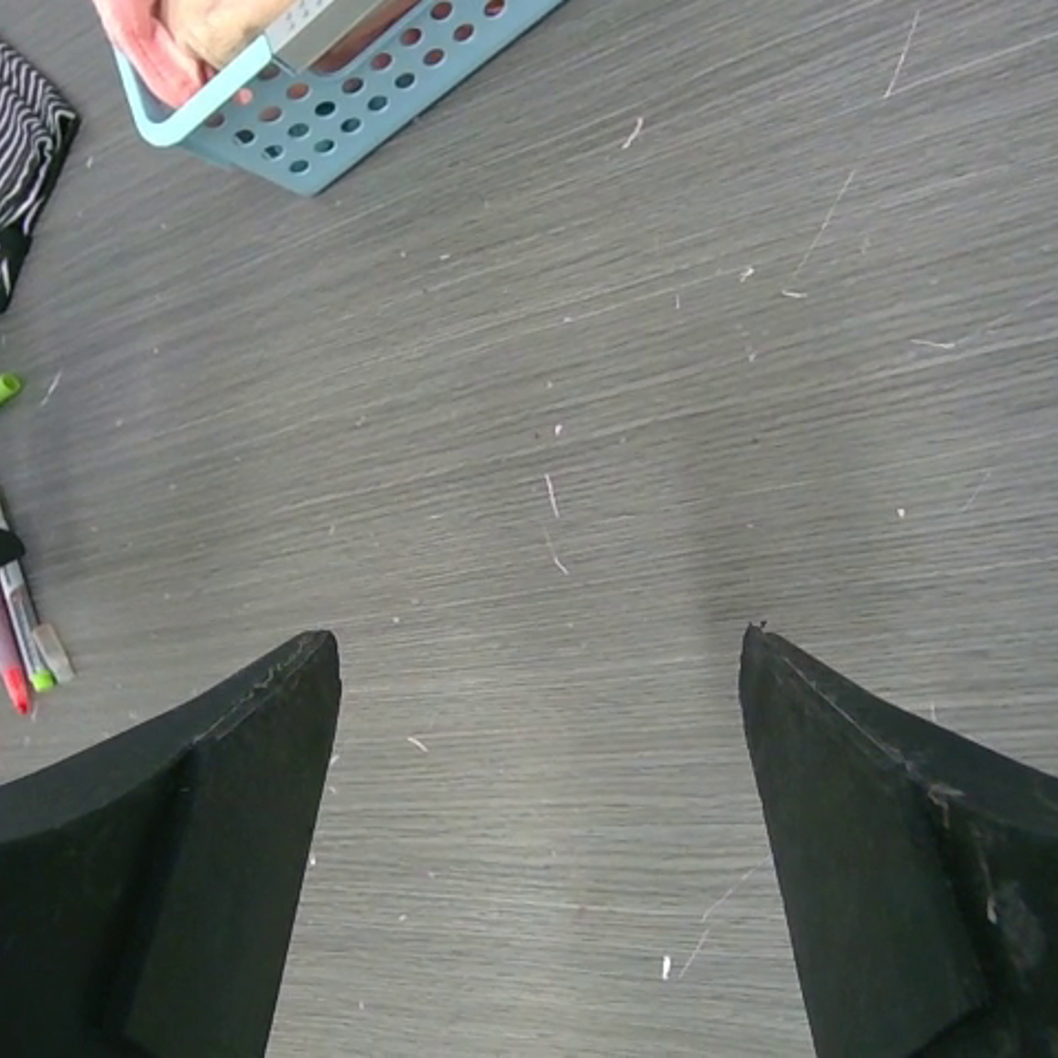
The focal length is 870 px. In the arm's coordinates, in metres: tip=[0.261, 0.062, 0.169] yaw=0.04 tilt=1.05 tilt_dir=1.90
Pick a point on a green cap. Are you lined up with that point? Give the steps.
Green cap: at (5, 386)
Spot straight below the gripper: (749, 637)
Error right in the image: about -0.401 m
Error up in the image: about 0.135 m
Image right, in the arm's axes = (cos(yaw), sin(yaw)) = (cos(0.04), sin(0.04)) = (0.999, 0.040)
Image up, in the arm's axes = (-sin(yaw), cos(yaw)) = (-0.040, 0.999)
Move = error right * image right + error up * image up = -0.401 * (0.999, 0.040) + 0.135 * (-0.040, 0.999) = (-0.406, 0.119) m
Goal = tip + move = (0.261, 0.062) + (-0.406, 0.119) = (-0.145, 0.181) m
Distance to move = sqrt((-0.406)^2 + 0.119^2) = 0.423 m
Lined up (within 0.02 m)? 0.423 >= 0.02, so no
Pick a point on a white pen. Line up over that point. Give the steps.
White pen: at (14, 583)
Spot straight below the gripper: (749, 637)
Error right in the image: about -0.394 m
Error up in the image: about 0.028 m
Image right, in the arm's axes = (cos(yaw), sin(yaw)) = (cos(0.04), sin(0.04)) = (0.999, 0.040)
Image up, in the arm's axes = (-sin(yaw), cos(yaw)) = (-0.040, 0.999)
Move = error right * image right + error up * image up = -0.394 * (0.999, 0.040) + 0.028 * (-0.040, 0.999) = (-0.395, 0.012) m
Goal = tip + move = (0.261, 0.062) + (-0.395, 0.012) = (-0.134, 0.074) m
Distance to move = sqrt((-0.395)^2 + 0.012^2) = 0.395 m
Already lined up (within 0.02 m)? 0.395 >= 0.02, so no
